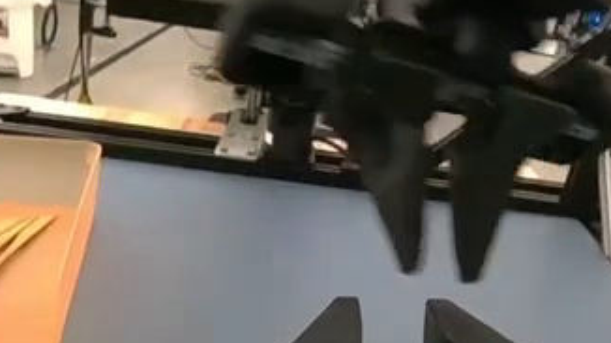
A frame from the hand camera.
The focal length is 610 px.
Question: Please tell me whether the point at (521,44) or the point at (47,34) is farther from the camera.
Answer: The point at (47,34)

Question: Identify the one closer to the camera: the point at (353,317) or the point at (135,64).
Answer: The point at (353,317)

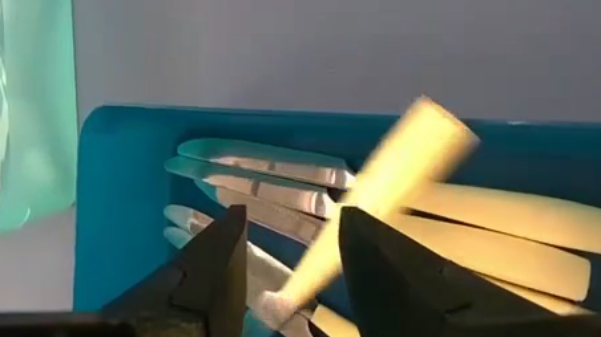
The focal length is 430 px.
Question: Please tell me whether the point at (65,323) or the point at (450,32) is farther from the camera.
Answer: The point at (450,32)

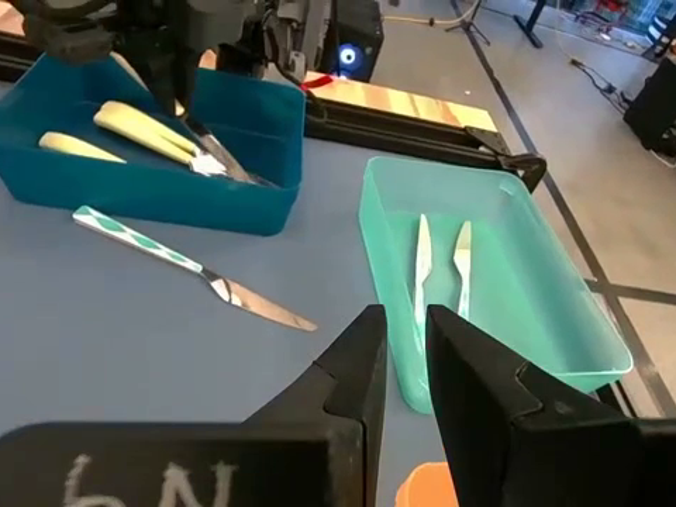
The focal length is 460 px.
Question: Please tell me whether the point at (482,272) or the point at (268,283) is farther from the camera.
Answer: The point at (482,272)

